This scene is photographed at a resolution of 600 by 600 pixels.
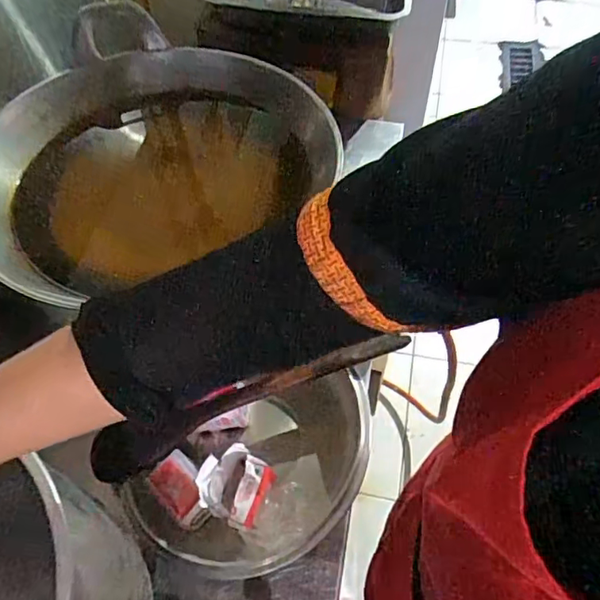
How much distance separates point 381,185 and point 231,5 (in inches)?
36.58

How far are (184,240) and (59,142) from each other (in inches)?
12.71

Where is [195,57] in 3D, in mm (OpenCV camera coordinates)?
(-153, -355, 784)

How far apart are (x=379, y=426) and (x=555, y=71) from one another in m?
1.19

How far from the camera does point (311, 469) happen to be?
61.8cm

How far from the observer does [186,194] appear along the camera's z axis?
100.1 cm

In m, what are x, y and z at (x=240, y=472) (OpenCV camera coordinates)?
(-0.070, 0.202, 0.627)

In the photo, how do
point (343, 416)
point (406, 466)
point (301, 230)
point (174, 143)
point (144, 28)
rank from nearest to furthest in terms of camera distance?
1. point (301, 230)
2. point (343, 416)
3. point (144, 28)
4. point (174, 143)
5. point (406, 466)

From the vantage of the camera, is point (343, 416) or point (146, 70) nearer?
point (343, 416)

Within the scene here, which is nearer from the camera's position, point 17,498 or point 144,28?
point 17,498

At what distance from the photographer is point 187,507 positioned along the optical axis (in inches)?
23.93

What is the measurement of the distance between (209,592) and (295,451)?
7.16 inches

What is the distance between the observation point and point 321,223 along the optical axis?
279mm

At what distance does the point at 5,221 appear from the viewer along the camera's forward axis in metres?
0.64

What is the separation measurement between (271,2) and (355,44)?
0.614ft

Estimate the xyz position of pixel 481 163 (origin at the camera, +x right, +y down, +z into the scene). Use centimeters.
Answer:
(8.9, -6.7, 26.2)

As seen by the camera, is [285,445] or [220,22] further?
[220,22]

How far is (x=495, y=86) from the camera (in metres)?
2.45

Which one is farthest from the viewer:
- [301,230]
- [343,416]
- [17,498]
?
[343,416]

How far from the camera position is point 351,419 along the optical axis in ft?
2.17

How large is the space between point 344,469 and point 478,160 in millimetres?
472

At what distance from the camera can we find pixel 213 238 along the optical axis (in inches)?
42.90

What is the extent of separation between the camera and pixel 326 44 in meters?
1.05
